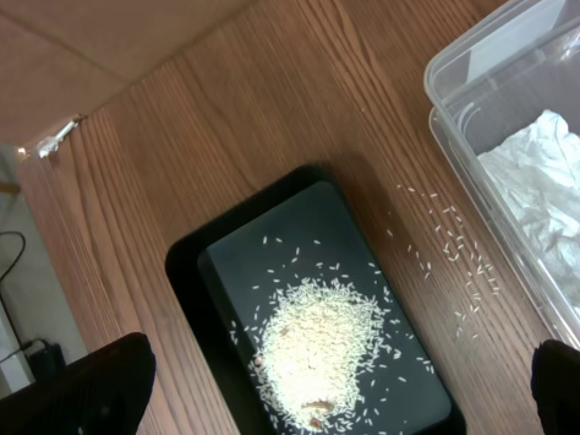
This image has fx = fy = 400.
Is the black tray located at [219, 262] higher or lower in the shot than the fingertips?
In the shot, the black tray located at [219, 262] appears higher than the fingertips.
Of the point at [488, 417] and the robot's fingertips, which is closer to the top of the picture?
The robot's fingertips are nearer the top of the picture than the point at [488, 417].
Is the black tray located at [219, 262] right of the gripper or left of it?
Left, as far as I can tell.
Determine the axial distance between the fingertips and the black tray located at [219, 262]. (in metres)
I'd say 0.275 m.
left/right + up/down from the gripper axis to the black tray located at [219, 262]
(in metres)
Move the gripper 0.129 m left and 0.152 m down.
